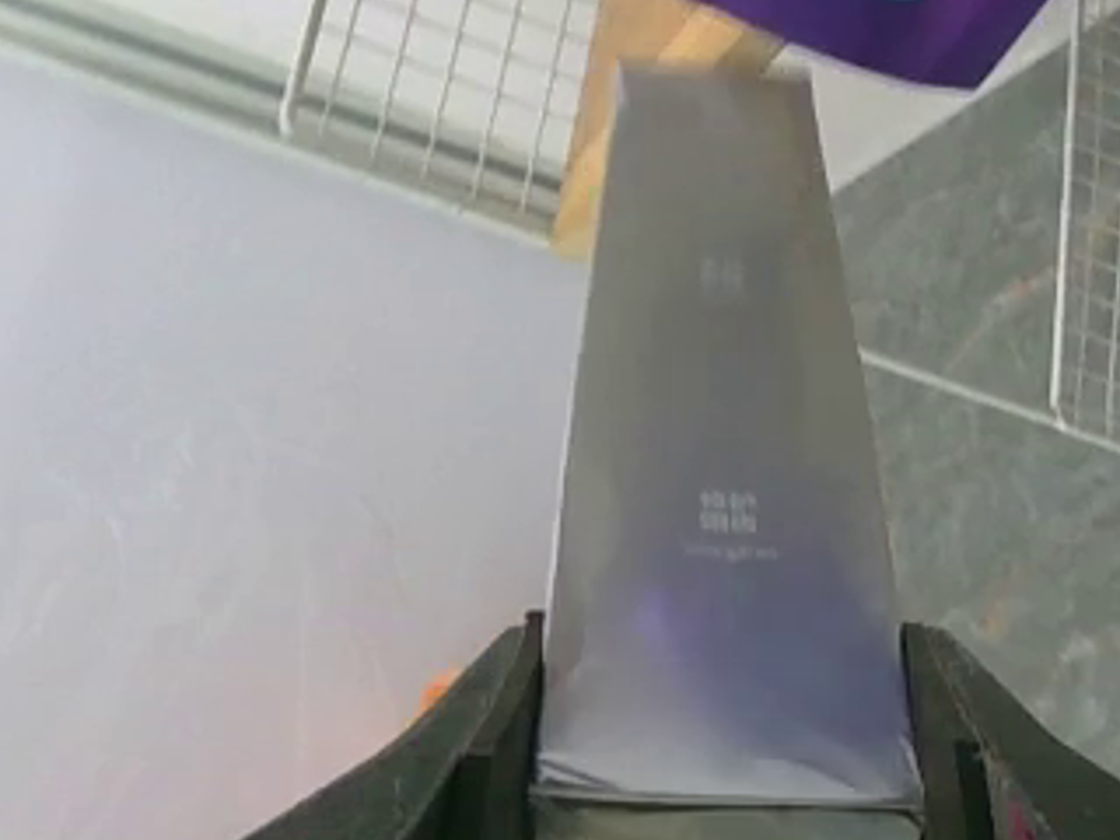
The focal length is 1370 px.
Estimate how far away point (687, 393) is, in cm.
16.0
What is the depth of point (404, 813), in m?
0.092
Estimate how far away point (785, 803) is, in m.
0.119
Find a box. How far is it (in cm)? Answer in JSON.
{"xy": [729, 782], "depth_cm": 11.9}
